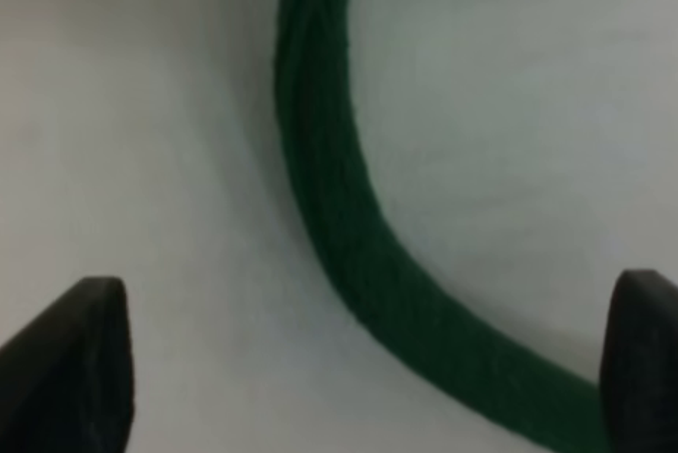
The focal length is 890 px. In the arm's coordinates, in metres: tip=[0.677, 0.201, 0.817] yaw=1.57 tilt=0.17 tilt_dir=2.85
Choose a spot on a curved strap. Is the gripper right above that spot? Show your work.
Curved strap: pixel (339, 189)
Spot straight below the gripper: (344, 189)
Gap right in the picture ≈ -0.001 m
Gap up in the picture ≈ 0.000 m
Picture right, in the arm's axes = (cos(yaw), sin(yaw)) = (cos(1.57), sin(1.57)) = (0.001, 1.000)
Picture up, in the arm's axes = (-sin(yaw), cos(yaw)) = (-1.000, 0.001)
Move = gap right × picture right + gap up × picture up = -0.001 × (0.001, 1.000) + 0.000 × (-1.000, 0.001) = (0.000, -0.001) m
Goal = tip + move = (0.677, 0.201) + (0.000, -0.001) = (0.677, 0.200) m
Distance to move = √(0.000² + (-0.001)²) = 0.001 m
Lined up (within 0.02 m)? 0.001 < 0.02, so yes
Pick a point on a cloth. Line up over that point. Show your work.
Cloth: pixel (315, 96)
Spot straight below the gripper: (344, 189)
Gap right in the picture ≈ -0.006 m
Gap up in the picture ≈ 0.020 m
Picture right, in the arm's axes = (cos(yaw), sin(yaw)) = (cos(1.57), sin(1.57)) = (0.001, 1.000)
Picture up, in the arm's axes = (-sin(yaw), cos(yaw)) = (-1.000, 0.001)
Move = gap right × picture right + gap up × picture up = -0.006 × (0.001, 1.000) + 0.020 × (-1.000, 0.001) = (-0.020, -0.006) m
Goal = tip + move = (0.677, 0.201) + (-0.020, -0.006) = (0.657, 0.195) m
Distance to move = √((-0.020)² + (-0.006)²) = 0.021 m
Already lined up (within 0.02 m)? 0.021 ≥ 0.02, so no
